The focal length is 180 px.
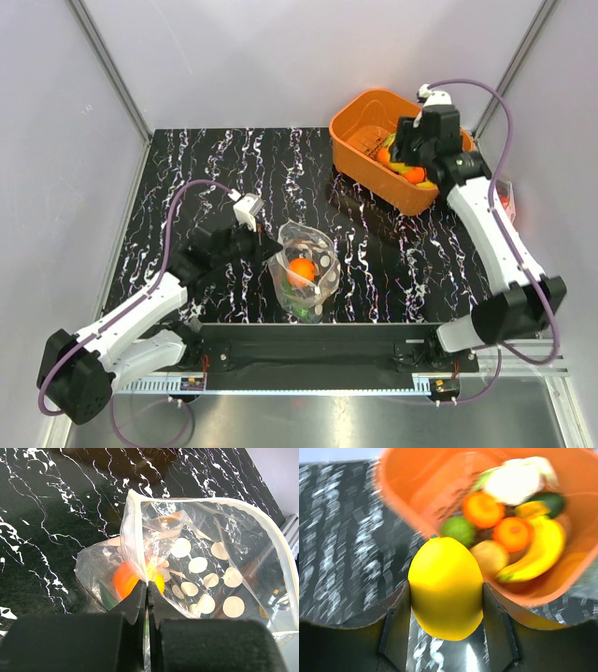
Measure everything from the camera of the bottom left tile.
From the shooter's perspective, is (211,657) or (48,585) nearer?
(211,657)

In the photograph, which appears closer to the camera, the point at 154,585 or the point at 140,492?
the point at 154,585

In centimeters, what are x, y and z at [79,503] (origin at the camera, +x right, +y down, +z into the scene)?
(-11.5, -9.5, 29.5)

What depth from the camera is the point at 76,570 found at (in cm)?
27.3

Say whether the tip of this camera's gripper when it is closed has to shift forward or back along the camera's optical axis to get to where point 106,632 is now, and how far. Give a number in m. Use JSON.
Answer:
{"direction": "back", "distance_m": 0.116}

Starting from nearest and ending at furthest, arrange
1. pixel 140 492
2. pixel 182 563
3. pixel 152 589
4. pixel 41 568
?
pixel 152 589 → pixel 182 563 → pixel 41 568 → pixel 140 492

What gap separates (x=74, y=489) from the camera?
0.296 m

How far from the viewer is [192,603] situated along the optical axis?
226 millimetres

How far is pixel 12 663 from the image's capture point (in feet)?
0.097

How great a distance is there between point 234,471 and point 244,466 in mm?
60

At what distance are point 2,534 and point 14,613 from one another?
106 millimetres

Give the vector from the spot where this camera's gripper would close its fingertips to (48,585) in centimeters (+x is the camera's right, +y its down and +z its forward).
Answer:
(-14.0, 1.4, 10.3)

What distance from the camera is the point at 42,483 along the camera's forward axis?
10.84 inches

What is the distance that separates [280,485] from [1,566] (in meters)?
0.782

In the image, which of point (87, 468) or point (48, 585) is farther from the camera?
point (87, 468)

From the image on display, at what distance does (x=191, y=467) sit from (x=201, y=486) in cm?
4.9

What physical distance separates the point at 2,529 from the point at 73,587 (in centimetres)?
12.0

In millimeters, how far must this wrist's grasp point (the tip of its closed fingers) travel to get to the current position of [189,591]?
95

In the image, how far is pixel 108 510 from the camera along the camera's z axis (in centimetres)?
31.6

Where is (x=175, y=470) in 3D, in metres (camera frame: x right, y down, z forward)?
(0.057, -0.206, 0.409)

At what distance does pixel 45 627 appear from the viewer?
0.033 meters

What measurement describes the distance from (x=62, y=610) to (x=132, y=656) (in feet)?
0.746

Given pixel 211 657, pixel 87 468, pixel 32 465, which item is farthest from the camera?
pixel 87 468

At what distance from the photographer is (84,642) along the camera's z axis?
3.2cm

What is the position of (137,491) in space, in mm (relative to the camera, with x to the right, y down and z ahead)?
(-24, -135, 351)

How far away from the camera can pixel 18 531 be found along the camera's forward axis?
0.817 ft

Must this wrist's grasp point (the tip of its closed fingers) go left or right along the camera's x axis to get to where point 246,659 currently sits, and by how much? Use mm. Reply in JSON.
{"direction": "right", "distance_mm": 18}
